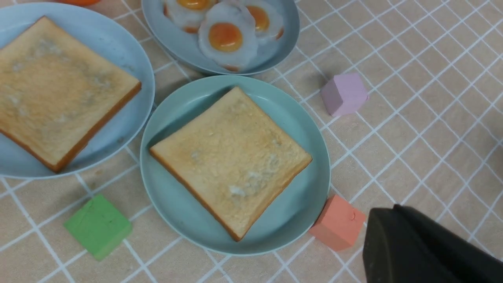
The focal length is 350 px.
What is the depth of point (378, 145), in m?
0.414
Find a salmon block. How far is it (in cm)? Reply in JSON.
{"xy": [338, 228], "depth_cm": 32.0}
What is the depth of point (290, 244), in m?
0.336
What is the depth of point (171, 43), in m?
0.393
